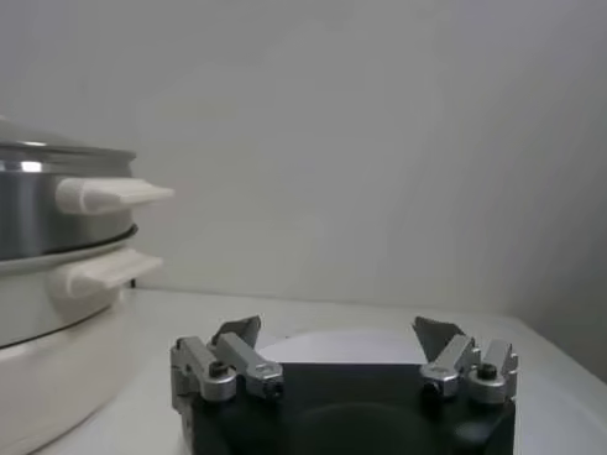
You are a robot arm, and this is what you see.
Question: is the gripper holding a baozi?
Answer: No, it's not holding one.

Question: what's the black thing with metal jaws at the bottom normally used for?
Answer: It's a gripper, used for grasping and holding objects.

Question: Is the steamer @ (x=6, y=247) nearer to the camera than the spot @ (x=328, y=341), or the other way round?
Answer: the steamer

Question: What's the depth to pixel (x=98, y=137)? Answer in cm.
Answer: 65.8 cm

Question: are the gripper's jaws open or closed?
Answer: The jaws are open, with a wide gap between them.

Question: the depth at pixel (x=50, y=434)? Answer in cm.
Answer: 30.2 cm

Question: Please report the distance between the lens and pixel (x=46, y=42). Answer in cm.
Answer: 64.5 cm

